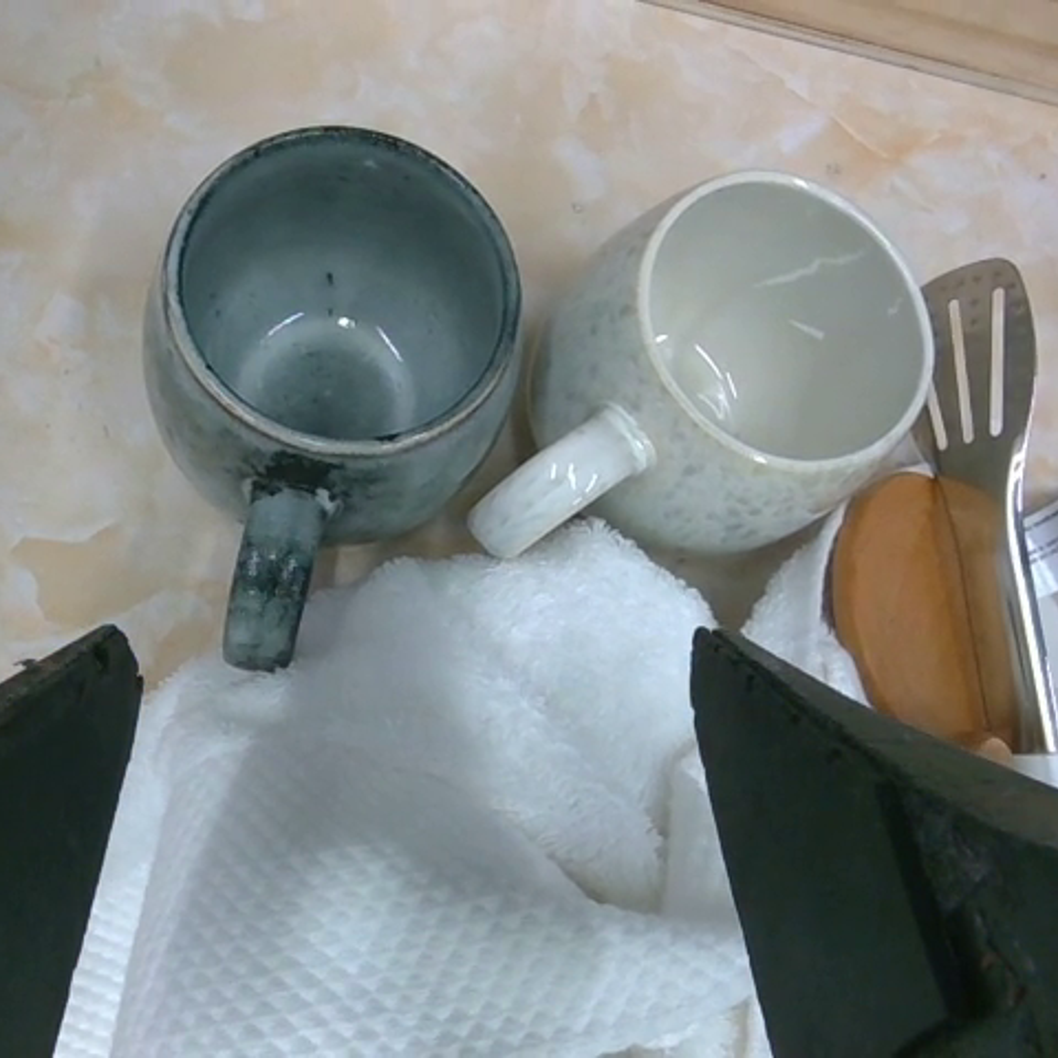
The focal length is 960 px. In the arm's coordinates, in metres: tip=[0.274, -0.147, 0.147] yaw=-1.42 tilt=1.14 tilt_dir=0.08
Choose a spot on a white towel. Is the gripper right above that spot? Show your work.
White towel: pixel (433, 838)
Going straight down, the gripper lands at: (367, 690)
Offset right in the image ≈ 0.011 m
Offset up in the image ≈ -0.030 m
Image right, in the arm's axes = (cos(yaw), sin(yaw)) = (cos(-1.42), sin(-1.42)) = (0.150, -0.989)
Image up, in the arm's axes = (-sin(yaw), cos(yaw)) = (0.989, 0.150)
Move = offset right * image right + offset up * image up = 0.011 * (0.150, -0.989) + (-0.030) * (0.989, 0.150) = (-0.028, -0.015) m
New position = tip + move = (0.274, -0.147) + (-0.028, -0.015) = (0.246, -0.162) m
Distance to move = sqrt((-0.028)^2 + (-0.015)^2) = 0.032 m
Lined up (within 0.02 m)? 0.032 >= 0.02, so no
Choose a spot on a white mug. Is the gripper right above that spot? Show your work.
White mug: pixel (752, 353)
Going straight down, the gripper lands at: (367, 690)
Offset right in the image ≈ 0.120 m
Offset up in the image ≈ 0.106 m
Image right, in the arm's axes = (cos(yaw), sin(yaw)) = (cos(-1.42), sin(-1.42)) = (0.150, -0.989)
Image up, in the arm's axes = (-sin(yaw), cos(yaw)) = (0.989, 0.150)
Move = offset right * image right + offset up * image up = 0.120 * (0.150, -0.989) + 0.106 * (0.989, 0.150) = (0.123, -0.103) m
New position = tip + move = (0.274, -0.147) + (0.123, -0.103) = (0.397, -0.250) m
Distance to move = sqrt(0.123^2 + (-0.103)^2) = 0.160 m
Lined up (within 0.02 m)? 0.160 >= 0.02, so no
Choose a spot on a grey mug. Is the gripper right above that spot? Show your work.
Grey mug: pixel (333, 331)
Going straight down, the gripper lands at: (367, 690)
Offset right in the image ≈ -0.005 m
Offset up in the image ≈ 0.114 m
Image right, in the arm's axes = (cos(yaw), sin(yaw)) = (cos(-1.42), sin(-1.42)) = (0.150, -0.989)
Image up, in the arm's axes = (-sin(yaw), cos(yaw)) = (0.989, 0.150)
Move = offset right * image right + offset up * image up = -0.005 * (0.150, -0.989) + 0.114 * (0.989, 0.150) = (0.112, 0.022) m
New position = tip + move = (0.274, -0.147) + (0.112, 0.022) = (0.386, -0.125) m
Distance to move = sqrt(0.112^2 + 0.022^2) = 0.114 m
Lined up (within 0.02 m)? 0.114 >= 0.02, so no
